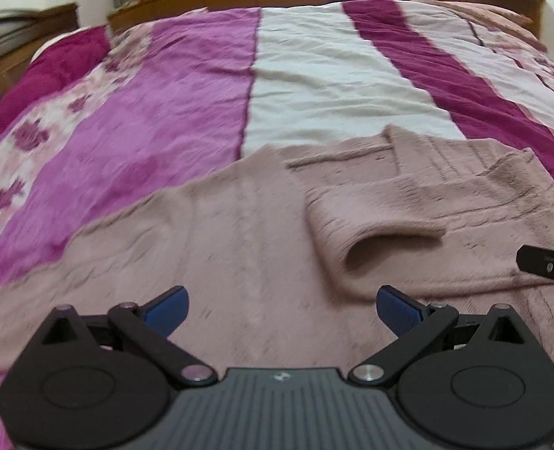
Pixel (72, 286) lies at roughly 22.5 centimetres from the camera.
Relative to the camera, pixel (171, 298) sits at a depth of 11.8 centimetres.
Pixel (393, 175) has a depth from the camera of 27.4 centimetres.
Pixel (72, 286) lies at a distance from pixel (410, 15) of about 103.4 centimetres.
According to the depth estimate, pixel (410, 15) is 67.0 centimetres from the camera.
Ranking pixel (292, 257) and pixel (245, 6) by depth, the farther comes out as pixel (245, 6).
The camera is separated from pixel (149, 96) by 56.5 centimetres.
